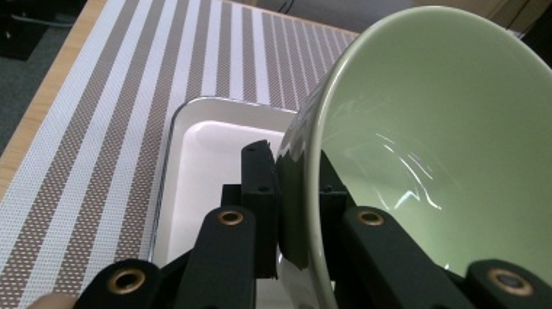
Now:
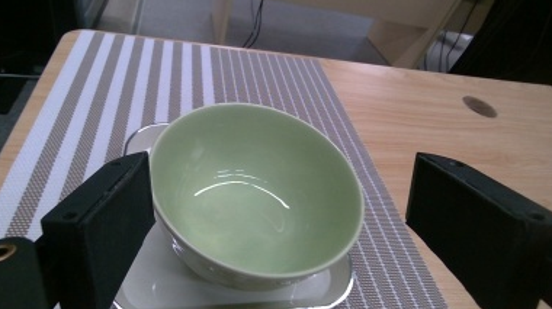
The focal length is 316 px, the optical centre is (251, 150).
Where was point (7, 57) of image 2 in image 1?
[30, 0]
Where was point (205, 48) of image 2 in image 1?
[256, 13]
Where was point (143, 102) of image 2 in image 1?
[188, 67]
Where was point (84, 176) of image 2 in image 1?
[121, 149]
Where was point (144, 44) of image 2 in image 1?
[189, 0]
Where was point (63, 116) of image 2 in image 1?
[98, 74]
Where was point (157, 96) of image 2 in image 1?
[204, 62]
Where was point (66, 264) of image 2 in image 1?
on the gripper
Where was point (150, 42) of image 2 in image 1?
out of view
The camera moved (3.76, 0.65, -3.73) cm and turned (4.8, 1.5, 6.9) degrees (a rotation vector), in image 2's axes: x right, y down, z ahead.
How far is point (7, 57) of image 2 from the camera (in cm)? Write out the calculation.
Match in image 1: (30, 0)
Lens distortion: small
Corrected for the turn = (30, 0) rotated by (-4.8, -1.5, -6.9) degrees = (10, 56)
Shift in x = 10 - 7 = 3 px, too small to triangulate
Depth: about 122.1 cm
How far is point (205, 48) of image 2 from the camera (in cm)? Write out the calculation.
Match in image 1: (256, 13)
Lens distortion: small
Corrected for the turn = (256, 13) rotated by (-4.8, -1.5, -6.9) degrees = (233, 44)
Shift in x = 233 - 205 = 28 px
Pixels from centre = 233 - 251 = -18 px
Depth = (focal length * move right - pixels from centre * move ahead) / shift = (316 * 3.76 - (-18) * (-3.73)) / 28 = (1188.16 - 67.14) / 28 = 1121.02 / 28 = 40.0 cm
